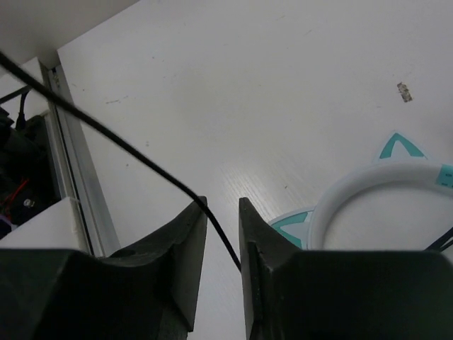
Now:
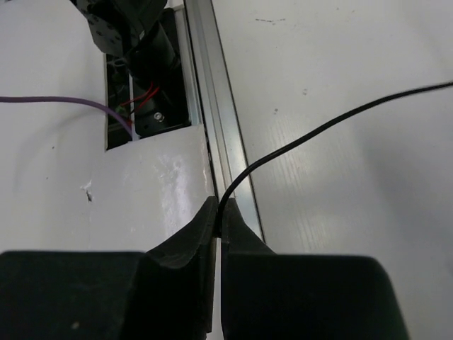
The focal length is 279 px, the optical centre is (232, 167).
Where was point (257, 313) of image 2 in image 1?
on the gripper
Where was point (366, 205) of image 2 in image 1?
hidden
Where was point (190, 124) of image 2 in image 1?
[59, 199]
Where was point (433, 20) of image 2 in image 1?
[228, 65]
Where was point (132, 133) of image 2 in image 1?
[11, 225]
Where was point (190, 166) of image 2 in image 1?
[61, 234]
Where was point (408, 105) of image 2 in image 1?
[221, 127]
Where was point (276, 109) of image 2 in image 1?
[127, 164]
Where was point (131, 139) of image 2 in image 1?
[10, 230]
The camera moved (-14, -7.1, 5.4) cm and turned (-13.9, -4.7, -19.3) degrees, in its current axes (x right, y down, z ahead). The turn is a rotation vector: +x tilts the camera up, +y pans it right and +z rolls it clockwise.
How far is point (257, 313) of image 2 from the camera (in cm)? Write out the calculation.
Match in image 1: it moves with the camera, so can't triangulate
Depth by eye: about 2.9 cm
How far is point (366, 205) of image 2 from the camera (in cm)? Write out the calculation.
Match in image 1: hidden, so can't triangulate
Depth by eye: about 27.0 cm
